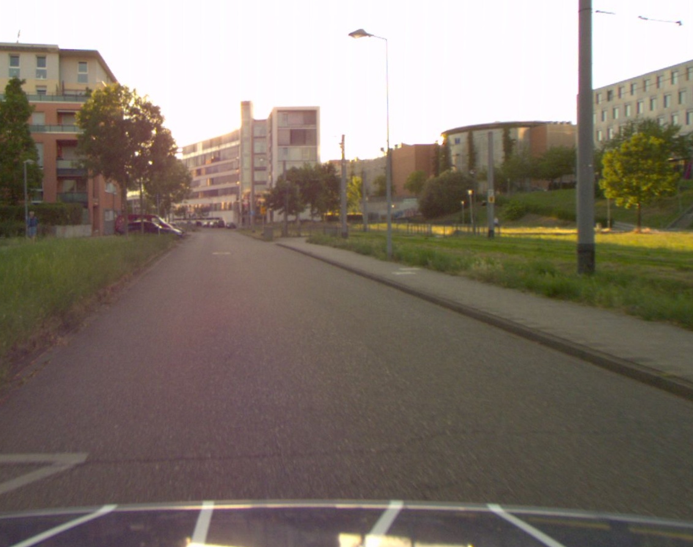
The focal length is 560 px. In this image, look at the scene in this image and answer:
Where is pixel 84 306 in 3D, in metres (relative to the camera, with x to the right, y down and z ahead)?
(-4.44, 0.60, 8.67)

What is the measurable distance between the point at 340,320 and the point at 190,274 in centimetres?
787

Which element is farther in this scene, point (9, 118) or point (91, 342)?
point (9, 118)

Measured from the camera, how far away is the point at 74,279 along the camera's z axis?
945 centimetres

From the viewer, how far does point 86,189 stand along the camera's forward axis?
45175 mm

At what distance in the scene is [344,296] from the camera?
12013 mm

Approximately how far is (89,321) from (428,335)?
5206 mm

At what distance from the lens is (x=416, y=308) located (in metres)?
10.9

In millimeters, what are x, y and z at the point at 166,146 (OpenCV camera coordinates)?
(-9613, -6664, 27530)

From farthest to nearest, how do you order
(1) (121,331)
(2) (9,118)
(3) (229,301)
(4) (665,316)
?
(2) (9,118), (3) (229,301), (4) (665,316), (1) (121,331)

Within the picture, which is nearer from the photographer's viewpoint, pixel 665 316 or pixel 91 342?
pixel 91 342

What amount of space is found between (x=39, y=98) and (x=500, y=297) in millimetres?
44506

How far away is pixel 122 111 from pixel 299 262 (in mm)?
13621

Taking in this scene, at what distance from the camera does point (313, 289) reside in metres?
12.9

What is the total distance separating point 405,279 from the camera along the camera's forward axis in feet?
47.4

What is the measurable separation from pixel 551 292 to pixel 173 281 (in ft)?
28.3

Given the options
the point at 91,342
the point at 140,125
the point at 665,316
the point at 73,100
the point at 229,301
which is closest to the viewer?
the point at 91,342

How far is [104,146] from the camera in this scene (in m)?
24.9

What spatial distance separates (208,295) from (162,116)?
1829cm

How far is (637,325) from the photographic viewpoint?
9014mm

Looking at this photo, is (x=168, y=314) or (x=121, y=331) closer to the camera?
(x=121, y=331)

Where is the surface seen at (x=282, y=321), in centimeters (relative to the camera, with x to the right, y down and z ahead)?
(-113, 76, 893)

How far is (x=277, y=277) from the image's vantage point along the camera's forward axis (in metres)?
15.1
